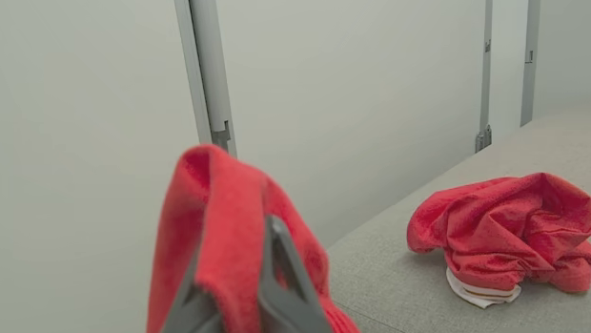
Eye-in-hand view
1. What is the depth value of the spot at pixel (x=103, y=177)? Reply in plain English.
The spot at pixel (x=103, y=177) sits 64.7 centimeters from the camera.
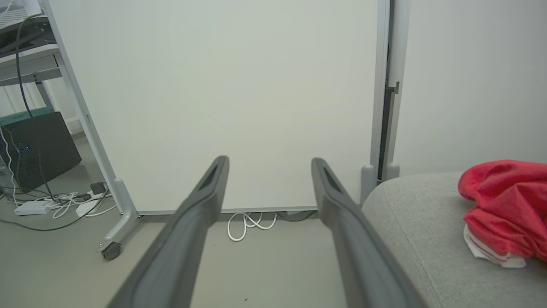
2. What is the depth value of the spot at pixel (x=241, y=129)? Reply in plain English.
The spot at pixel (x=241, y=129) sits 70.3 centimeters from the camera.
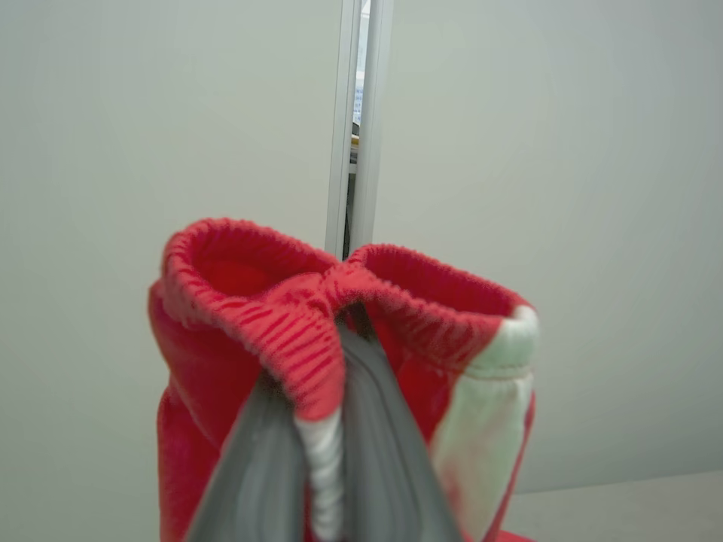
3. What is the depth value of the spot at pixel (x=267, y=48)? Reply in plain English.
The spot at pixel (x=267, y=48) sits 52.2 centimeters from the camera.
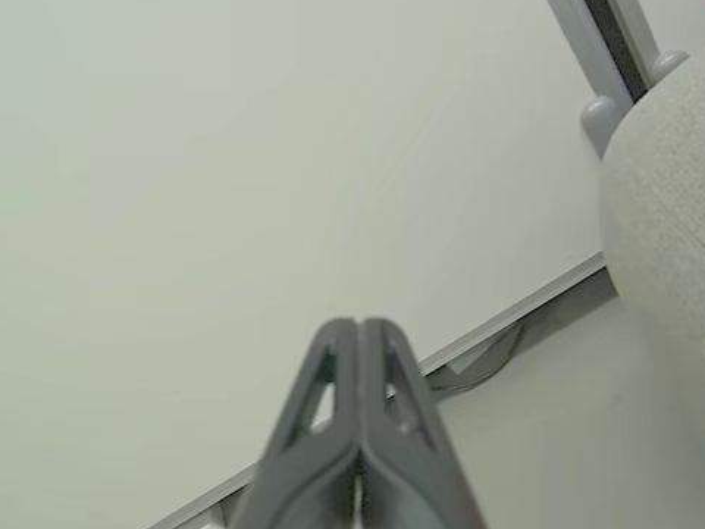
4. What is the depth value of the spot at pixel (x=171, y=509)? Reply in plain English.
The spot at pixel (x=171, y=509) sits 93.0 centimeters from the camera.
